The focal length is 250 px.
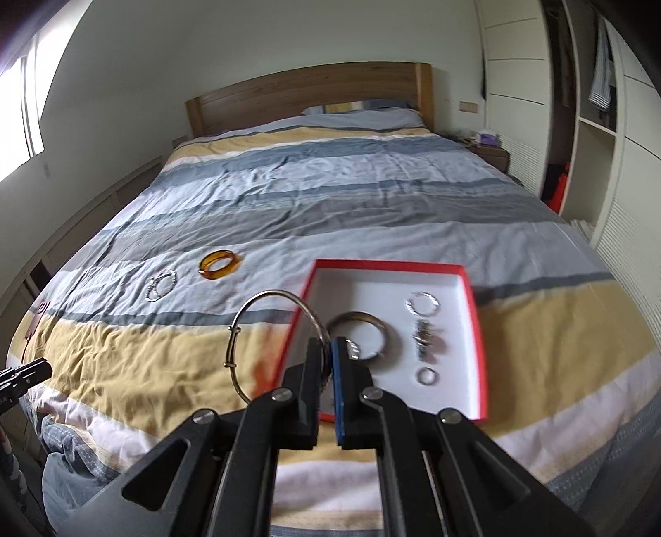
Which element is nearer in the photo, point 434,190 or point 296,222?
point 296,222

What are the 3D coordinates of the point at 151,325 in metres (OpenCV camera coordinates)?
(-0.286, 0.077, 0.338)

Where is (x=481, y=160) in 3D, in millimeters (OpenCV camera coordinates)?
(595, -450, 766)

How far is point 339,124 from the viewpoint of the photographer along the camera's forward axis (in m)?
1.316

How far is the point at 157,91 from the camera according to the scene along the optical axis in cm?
131.7

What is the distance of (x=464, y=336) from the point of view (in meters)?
0.267

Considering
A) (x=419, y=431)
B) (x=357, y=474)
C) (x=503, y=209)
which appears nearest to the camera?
(x=419, y=431)

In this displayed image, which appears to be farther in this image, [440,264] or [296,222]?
[296,222]

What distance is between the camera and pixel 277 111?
1513 mm

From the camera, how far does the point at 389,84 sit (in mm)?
1347

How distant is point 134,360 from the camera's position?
0.926ft

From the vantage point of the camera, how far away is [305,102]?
146.9 centimetres

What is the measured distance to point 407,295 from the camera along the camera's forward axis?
328 mm

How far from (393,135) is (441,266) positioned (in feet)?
3.867

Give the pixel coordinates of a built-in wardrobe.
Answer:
(595, 103)

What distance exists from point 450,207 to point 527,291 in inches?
10.83

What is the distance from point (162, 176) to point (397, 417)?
161.7 centimetres

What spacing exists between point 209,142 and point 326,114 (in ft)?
2.540
